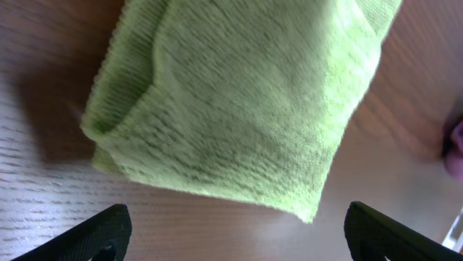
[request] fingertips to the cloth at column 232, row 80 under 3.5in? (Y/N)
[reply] Y
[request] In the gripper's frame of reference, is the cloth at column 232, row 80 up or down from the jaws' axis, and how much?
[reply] 1.8in up
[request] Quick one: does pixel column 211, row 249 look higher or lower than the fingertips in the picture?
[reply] lower
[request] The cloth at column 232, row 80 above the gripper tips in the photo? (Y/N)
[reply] Y
